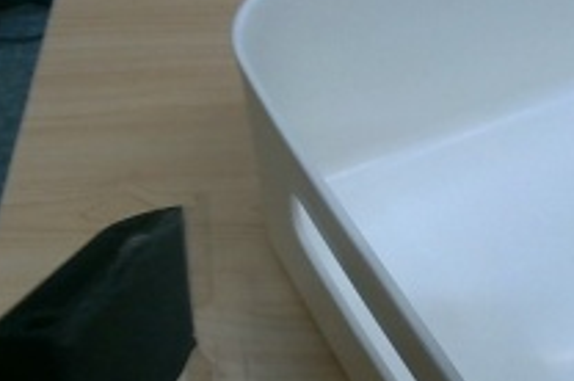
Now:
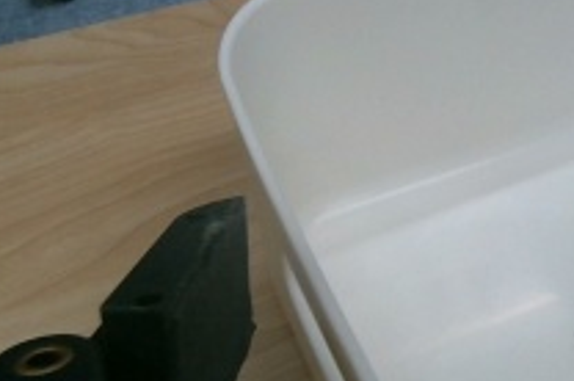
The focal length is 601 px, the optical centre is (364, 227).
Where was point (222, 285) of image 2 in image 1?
on the gripper
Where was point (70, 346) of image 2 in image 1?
on the gripper
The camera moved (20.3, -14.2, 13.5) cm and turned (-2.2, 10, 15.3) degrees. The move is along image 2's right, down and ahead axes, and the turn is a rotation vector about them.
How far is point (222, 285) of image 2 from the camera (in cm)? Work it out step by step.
Match in image 1: it moves with the camera, so can't triangulate
Estimated depth ≈ 9.1 cm
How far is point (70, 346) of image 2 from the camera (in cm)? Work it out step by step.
Match in image 1: it moves with the camera, so can't triangulate
Estimated depth ≈ 7.3 cm
